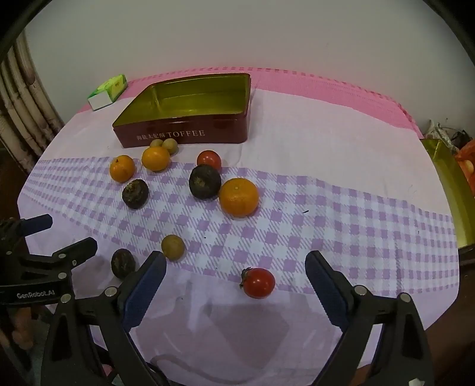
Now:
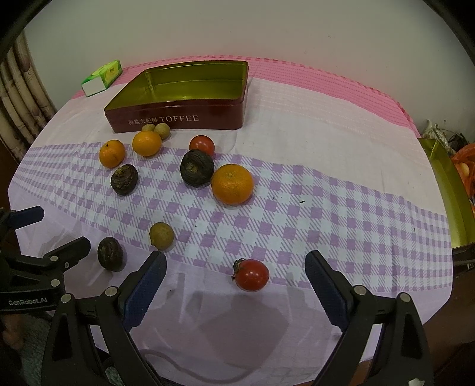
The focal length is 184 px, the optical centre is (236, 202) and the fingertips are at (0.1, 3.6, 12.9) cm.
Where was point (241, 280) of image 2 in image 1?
[248, 288]
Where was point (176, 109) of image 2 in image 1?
[183, 124]
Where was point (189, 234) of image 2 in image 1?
[199, 245]
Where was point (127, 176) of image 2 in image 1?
[138, 191]
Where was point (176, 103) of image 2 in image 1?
[182, 119]
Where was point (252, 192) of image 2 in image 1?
[257, 204]
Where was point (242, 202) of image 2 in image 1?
[248, 214]
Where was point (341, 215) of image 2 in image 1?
[345, 222]
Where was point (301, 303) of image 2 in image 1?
[305, 308]
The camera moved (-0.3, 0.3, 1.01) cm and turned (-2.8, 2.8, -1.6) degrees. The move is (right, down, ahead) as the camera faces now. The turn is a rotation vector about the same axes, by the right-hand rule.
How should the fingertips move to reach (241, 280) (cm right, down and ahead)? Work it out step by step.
Match in image 1: (248, 288)
Lens distortion: small
With the camera's turn undone = (248, 288) rotated by (2.8, -2.8, 1.6) degrees = (237, 277)
Disparity in x = 237 − 241 = -4 px, too small to triangulate
Depth ≈ 14.5 cm
Right of the camera ≈ 0.4 cm
Down from the camera ≈ 6.6 cm
Offset = (right, down, depth) − fingertips = (0.4, 6.6, 14.5) − (0.1, 3.6, 12.9) = (0.3, 3.0, 1.6) cm
Between the fingers? no
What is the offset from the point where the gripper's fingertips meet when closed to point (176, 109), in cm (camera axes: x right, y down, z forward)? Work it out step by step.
Match in image 1: (183, 124)
Lens distortion: too large to triangulate
Depth ≈ 21.7 cm
Right of the camera ≈ -8.1 cm
Down from the camera ≈ -12.7 cm
Offset = (right, down, depth) − fingertips = (-8.1, -12.7, 21.7) − (0.1, 3.6, 12.9) = (-8.2, -16.3, 8.8) cm
Between the fingers? no
